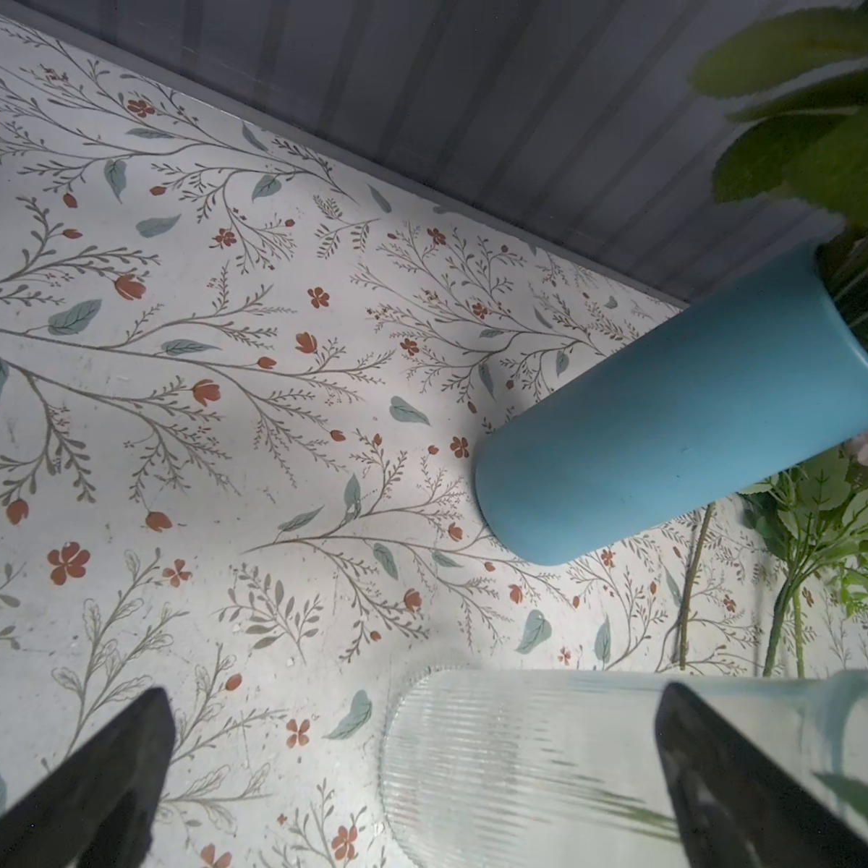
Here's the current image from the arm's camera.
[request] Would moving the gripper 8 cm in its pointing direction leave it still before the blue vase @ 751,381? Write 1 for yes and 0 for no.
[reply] 1
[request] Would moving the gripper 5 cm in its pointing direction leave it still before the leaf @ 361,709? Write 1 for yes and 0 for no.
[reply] 1
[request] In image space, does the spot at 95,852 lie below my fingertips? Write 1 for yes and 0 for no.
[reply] 1
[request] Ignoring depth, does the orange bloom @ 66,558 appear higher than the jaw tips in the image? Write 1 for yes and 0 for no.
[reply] 1
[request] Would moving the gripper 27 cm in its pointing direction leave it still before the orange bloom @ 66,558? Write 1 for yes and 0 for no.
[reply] 0
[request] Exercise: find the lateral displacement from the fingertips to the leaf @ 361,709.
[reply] 1 in left
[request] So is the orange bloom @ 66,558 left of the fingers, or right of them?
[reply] Left
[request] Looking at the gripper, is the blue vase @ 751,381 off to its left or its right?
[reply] Right
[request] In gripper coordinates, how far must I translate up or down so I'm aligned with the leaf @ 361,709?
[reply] 6 in down
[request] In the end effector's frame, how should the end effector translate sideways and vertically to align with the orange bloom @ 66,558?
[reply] 6 in left and 2 in down
